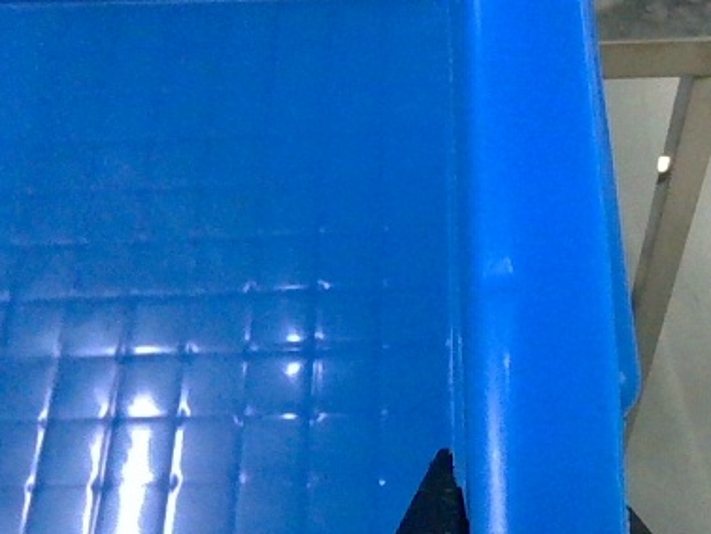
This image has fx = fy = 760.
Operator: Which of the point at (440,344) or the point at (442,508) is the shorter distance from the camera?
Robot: Going with the point at (442,508).
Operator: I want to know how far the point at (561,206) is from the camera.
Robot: I'd say 8.2 centimetres.
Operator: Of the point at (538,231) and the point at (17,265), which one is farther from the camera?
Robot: The point at (17,265) is the more distant one.
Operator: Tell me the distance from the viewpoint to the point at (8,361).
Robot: 26.2 centimetres.
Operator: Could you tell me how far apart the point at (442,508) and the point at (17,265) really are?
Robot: ~23.6 centimetres
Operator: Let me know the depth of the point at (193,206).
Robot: I'd say 27.8 centimetres.
